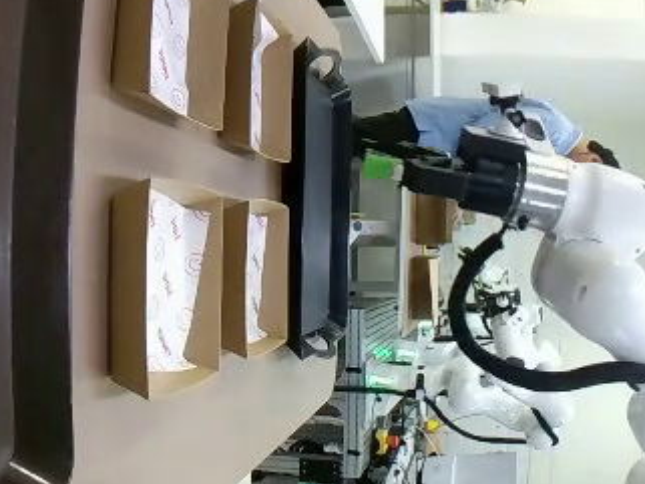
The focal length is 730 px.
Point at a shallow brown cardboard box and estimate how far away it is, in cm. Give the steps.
Pixel: (274, 312)
Endpoints: (256, 201), (256, 356)
Apparent size = 356 - 201 = 155 px
Physical size ≈ 15.3 cm
Depth = focal length * physical size / apparent size = 730 * 15.3 / 155 = 72.1 cm
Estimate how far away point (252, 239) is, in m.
0.723
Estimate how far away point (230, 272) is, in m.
0.642
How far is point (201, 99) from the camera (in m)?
0.568
